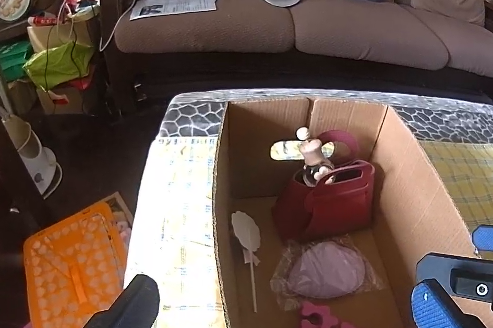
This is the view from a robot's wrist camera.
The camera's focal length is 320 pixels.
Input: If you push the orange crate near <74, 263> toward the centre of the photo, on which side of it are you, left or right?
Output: Left.
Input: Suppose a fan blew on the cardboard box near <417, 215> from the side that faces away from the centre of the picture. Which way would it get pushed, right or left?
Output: Left.
